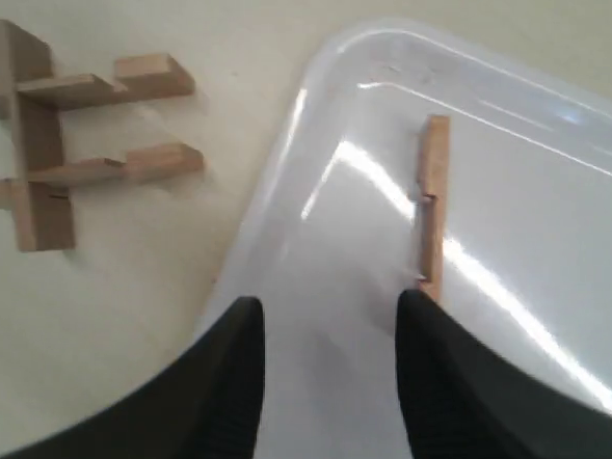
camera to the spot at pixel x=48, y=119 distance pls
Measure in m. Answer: 0.183 m
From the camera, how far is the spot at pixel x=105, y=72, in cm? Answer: 18.8 cm
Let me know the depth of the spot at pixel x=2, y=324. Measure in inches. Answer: 7.5 in
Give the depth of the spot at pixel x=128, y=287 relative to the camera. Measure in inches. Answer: 7.4 in
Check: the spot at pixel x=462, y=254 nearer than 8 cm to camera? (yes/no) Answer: no
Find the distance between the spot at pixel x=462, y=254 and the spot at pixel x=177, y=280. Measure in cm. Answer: 10.3 cm
